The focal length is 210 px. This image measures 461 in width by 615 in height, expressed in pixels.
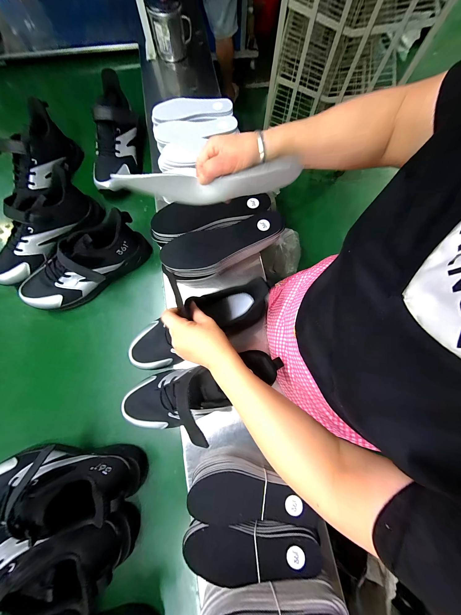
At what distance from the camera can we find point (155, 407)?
0.361m

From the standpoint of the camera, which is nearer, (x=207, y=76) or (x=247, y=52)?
(x=207, y=76)

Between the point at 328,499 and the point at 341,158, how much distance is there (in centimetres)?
40.6

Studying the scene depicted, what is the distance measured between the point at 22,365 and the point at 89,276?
0.266 meters

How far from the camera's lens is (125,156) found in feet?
1.798

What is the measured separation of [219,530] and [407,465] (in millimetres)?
336

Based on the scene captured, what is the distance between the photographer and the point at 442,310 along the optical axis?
13.6 cm

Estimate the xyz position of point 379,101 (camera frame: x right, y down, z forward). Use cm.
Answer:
(17.7, -24.5, 24.8)

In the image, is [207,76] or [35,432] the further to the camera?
[207,76]

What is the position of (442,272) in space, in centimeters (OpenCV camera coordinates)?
(13.8, -2.3, 13.6)

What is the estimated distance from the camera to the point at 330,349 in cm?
23.3

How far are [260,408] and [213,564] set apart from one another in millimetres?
297

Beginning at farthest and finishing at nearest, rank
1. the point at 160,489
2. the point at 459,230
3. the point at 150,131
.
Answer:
the point at 150,131 > the point at 160,489 > the point at 459,230

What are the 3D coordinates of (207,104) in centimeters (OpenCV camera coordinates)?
(-6.4, -55.2, 56.8)

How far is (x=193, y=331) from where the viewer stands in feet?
0.937

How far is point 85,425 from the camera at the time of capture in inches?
16.95

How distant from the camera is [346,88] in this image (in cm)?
113.2

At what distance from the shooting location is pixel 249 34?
4.614 ft

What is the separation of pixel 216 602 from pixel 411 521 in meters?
0.354

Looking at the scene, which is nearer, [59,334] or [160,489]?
[160,489]

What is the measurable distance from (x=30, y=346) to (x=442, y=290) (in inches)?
27.16

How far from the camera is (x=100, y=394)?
1.470 feet

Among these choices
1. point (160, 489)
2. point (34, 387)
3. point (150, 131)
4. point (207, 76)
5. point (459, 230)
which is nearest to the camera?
point (459, 230)
